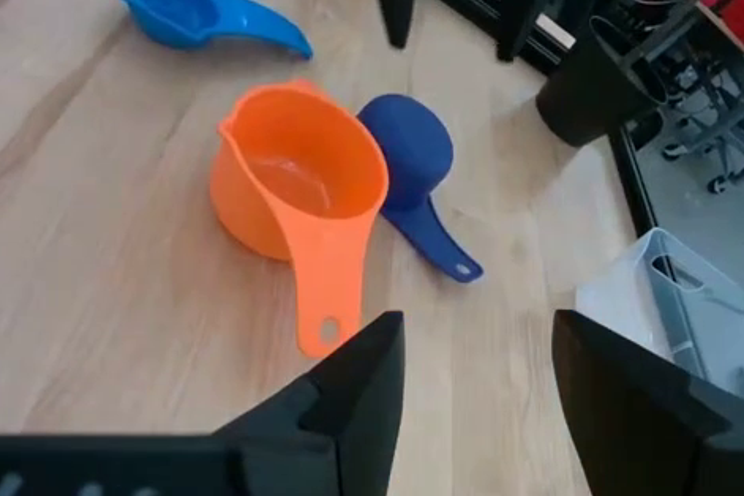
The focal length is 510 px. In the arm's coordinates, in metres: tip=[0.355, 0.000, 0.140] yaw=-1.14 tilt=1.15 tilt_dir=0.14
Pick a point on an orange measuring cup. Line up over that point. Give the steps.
Orange measuring cup: at (300, 182)
Where the gripper would land: (255, 489)
Gap right in the image ≈ -0.014 m (measured parallel to the ground, though from here the point appears right of the landing spot)
Gap up in the image ≈ 0.159 m
Image right, in the arm's axes = (cos(yaw), sin(yaw)) = (cos(-1.14), sin(-1.14)) = (0.418, -0.909)
Image up, in the arm's axes = (-sin(yaw), cos(yaw)) = (0.909, 0.418)
Move = gap right · image right + gap up · image up = -0.014 · (0.418, -0.909) + 0.159 · (0.909, 0.418) = (0.139, 0.079) m
Target = tip + move = (0.355, 0.000) + (0.139, 0.079) = (0.494, 0.079) m
Distance to move = √(0.139² + 0.079²) = 0.160 m
Lined up before the move (within 0.02 m)? 0.160 ≥ 0.02, so no
